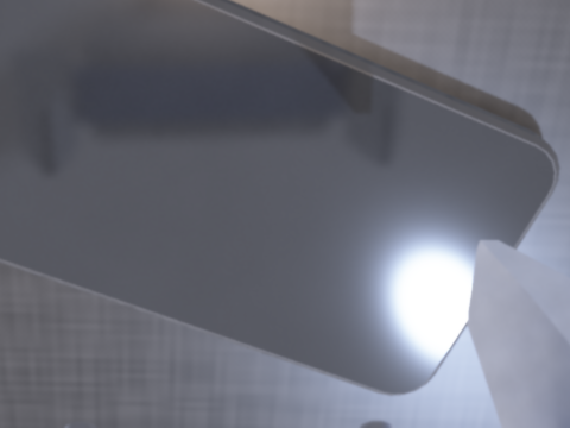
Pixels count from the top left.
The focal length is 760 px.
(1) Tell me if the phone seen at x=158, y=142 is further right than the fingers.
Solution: No.
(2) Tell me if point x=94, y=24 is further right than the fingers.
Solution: No.
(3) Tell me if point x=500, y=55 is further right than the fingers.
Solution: Yes.
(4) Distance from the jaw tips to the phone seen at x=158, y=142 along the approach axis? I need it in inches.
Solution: Approx. 1.4 in.
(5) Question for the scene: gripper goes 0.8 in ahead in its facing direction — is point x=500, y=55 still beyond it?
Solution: Yes.
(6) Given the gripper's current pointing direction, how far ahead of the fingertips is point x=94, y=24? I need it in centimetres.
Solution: Approx. 3.7 cm.
